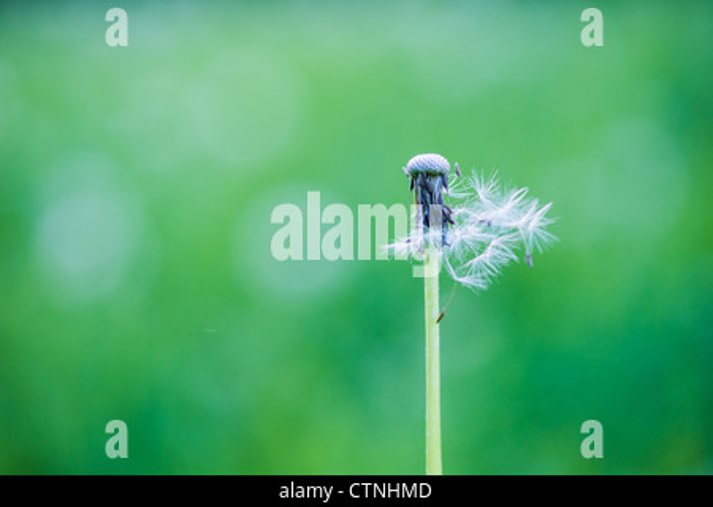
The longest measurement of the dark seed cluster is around 0.7 in.
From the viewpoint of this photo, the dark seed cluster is 8.9 in away.
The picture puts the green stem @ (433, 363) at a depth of 7.9 in.
